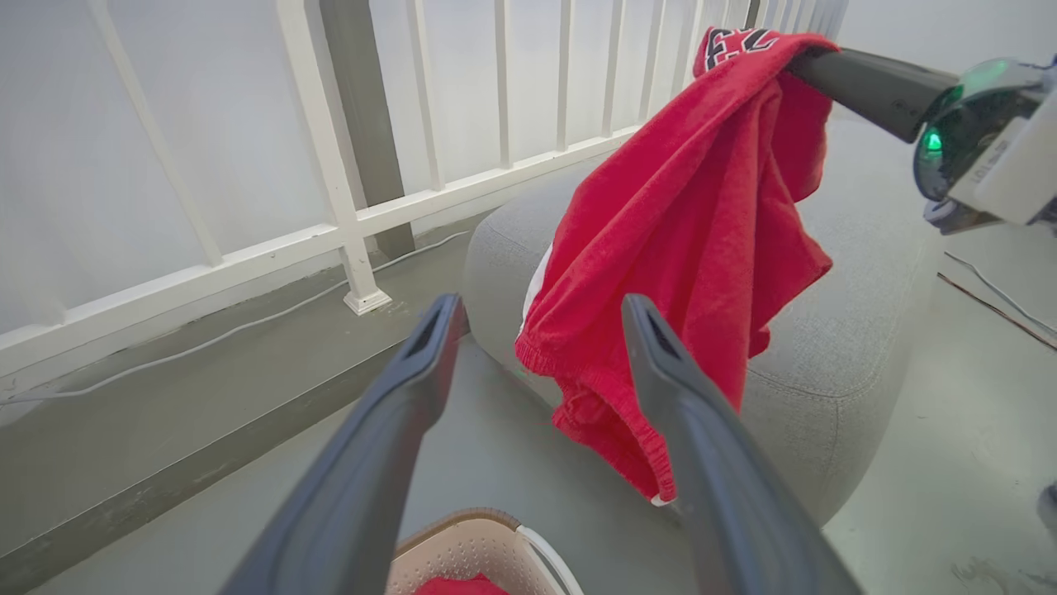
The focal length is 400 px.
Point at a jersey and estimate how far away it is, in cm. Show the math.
Position in the image: (685, 216)
Edge pixels: (590, 174), (788, 303)
Size in the image = √((788 - 590)² + (303 - 174)²) = 236 px
Physical size ≈ 12.7 cm
Depth = focal length · physical size / size in the image = 400 · 12.7 / 236 = 21.5 cm
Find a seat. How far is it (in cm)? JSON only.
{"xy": [850, 280], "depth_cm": 42.7}
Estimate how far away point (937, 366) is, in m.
0.778
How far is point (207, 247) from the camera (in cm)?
58.3
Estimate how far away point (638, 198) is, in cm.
19.6
